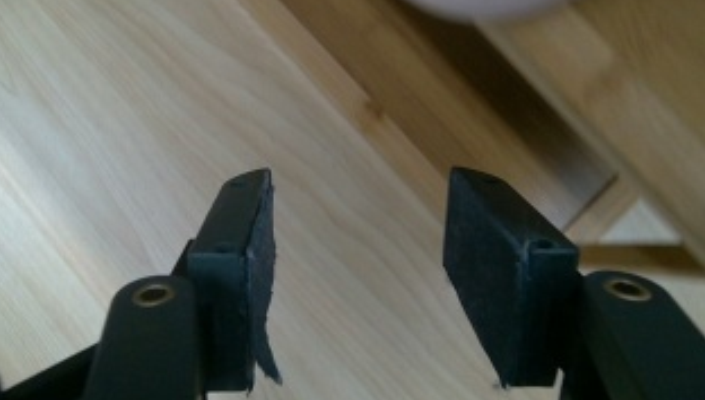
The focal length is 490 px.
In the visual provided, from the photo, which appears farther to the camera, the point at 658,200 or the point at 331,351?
the point at 331,351

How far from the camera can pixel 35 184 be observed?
11.77 inches

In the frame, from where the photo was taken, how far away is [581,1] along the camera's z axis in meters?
0.14

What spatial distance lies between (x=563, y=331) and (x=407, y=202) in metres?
0.25

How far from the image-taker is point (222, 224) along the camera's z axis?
0.08 meters

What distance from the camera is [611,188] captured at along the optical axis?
13.54 inches

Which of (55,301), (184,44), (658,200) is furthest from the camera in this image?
(184,44)

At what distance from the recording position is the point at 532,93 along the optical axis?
34.4 cm

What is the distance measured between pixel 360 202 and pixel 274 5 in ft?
0.48

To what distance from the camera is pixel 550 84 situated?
14.1 cm

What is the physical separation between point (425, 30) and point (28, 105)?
270mm

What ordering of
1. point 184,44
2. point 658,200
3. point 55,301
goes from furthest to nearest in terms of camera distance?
1. point 184,44
2. point 55,301
3. point 658,200

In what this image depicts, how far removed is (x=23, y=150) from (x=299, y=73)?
0.608ft

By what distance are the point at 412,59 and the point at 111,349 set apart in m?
0.31

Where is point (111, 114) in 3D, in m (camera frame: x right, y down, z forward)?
(-0.158, -0.056, 0.309)

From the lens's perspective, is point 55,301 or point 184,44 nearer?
point 55,301

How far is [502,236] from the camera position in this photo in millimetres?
84

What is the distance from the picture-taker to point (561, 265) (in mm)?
78

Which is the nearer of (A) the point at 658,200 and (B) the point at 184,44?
(A) the point at 658,200

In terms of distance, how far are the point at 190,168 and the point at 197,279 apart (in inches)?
9.95

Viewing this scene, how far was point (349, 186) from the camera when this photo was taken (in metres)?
0.33

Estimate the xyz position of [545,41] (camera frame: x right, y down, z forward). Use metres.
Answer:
(0.054, -0.045, 0.140)

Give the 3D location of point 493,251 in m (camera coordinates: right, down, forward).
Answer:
(0.024, 0.009, 0.087)
